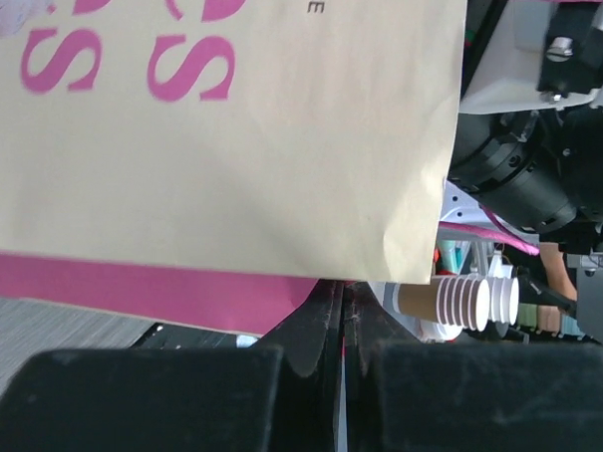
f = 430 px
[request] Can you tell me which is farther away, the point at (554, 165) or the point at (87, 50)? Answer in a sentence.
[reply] That would be the point at (554, 165).
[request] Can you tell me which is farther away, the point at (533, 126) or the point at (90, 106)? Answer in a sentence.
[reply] That would be the point at (533, 126).
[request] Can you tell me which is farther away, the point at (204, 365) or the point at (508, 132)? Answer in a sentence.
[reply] That would be the point at (508, 132).
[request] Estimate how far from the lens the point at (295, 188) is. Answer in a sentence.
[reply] The depth is 11.5 cm.
